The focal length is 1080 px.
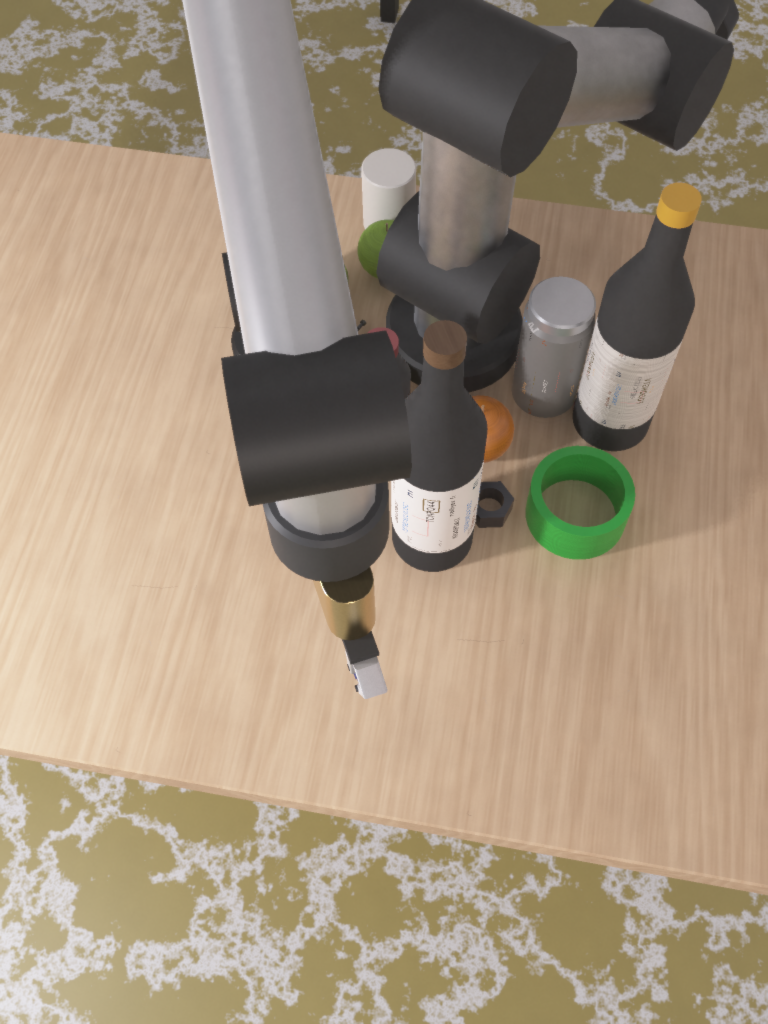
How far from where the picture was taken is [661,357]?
92.5 centimetres

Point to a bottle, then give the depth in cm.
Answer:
[440,459], 82.6 cm

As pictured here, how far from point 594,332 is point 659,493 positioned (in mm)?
178

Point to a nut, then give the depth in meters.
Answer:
(498, 495), 1.020 meters

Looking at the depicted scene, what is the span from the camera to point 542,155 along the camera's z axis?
2.09m

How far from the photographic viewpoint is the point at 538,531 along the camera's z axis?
0.99 metres

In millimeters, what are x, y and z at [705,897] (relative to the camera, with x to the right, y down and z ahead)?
(428, 513, 1438)

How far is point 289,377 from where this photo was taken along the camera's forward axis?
0.50 metres

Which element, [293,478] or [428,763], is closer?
[293,478]

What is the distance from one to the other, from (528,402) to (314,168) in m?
0.55

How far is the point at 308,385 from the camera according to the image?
49.6 cm

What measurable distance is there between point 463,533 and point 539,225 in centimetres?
43.0

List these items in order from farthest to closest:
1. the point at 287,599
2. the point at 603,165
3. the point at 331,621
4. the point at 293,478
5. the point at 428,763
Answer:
the point at 603,165
the point at 287,599
the point at 428,763
the point at 331,621
the point at 293,478

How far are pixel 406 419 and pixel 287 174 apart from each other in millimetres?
139

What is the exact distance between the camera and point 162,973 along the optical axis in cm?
140.0

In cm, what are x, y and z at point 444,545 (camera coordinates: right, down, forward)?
(5.3, 2.9, 94.9)

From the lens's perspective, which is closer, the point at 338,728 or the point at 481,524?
the point at 338,728

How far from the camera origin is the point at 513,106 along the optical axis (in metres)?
0.78

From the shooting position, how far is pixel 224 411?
3.548ft
